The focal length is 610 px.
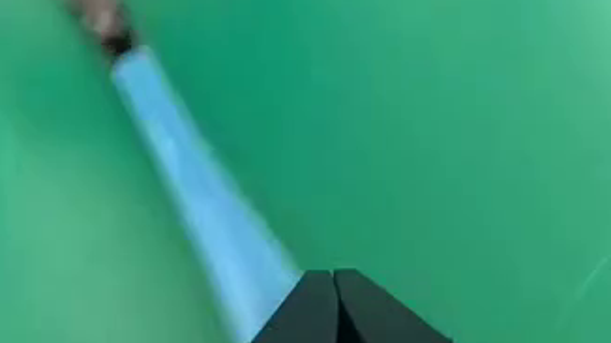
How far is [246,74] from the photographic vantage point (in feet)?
0.468

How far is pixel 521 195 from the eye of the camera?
132 mm

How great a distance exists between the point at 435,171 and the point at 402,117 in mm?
15

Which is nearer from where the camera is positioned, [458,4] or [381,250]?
[381,250]

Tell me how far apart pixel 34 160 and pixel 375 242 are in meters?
0.077

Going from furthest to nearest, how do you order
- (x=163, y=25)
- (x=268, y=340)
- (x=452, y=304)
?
(x=163, y=25) → (x=452, y=304) → (x=268, y=340)

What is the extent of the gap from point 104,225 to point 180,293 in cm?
2.2

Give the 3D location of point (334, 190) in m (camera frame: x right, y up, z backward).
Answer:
(0.006, -0.004, -0.131)

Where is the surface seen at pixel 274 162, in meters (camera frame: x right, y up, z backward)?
(-0.007, 0.002, -0.133)

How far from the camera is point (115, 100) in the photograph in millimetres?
139

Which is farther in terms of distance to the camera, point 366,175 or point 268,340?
point 366,175

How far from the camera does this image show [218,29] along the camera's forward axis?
148mm

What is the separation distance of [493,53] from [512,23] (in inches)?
0.42

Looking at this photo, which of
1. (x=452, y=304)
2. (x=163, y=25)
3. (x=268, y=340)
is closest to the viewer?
(x=268, y=340)

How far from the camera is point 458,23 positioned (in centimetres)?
15.1

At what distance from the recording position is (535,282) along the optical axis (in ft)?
0.406

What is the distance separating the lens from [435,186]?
132 millimetres

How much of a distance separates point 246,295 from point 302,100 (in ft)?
0.155

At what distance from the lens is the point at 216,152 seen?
0.134 metres

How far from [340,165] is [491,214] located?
34 millimetres

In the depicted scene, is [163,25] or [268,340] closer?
[268,340]

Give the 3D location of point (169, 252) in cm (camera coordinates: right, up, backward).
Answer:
(-2.8, -1.7, -12.4)

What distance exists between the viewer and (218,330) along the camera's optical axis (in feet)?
0.386
